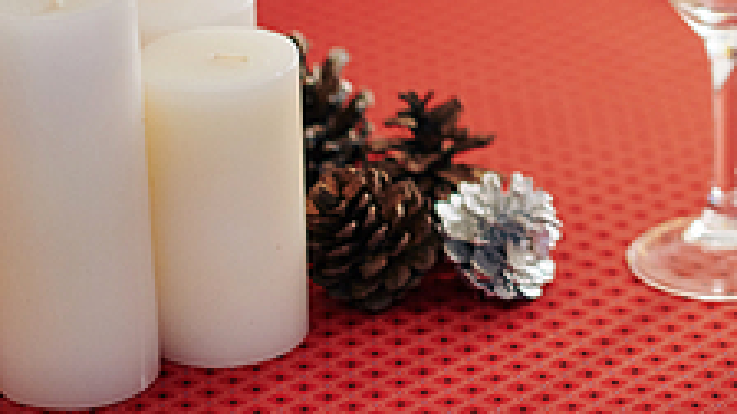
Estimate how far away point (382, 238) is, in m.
1.203
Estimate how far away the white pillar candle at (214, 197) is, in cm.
115.5
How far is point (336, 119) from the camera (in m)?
1.242
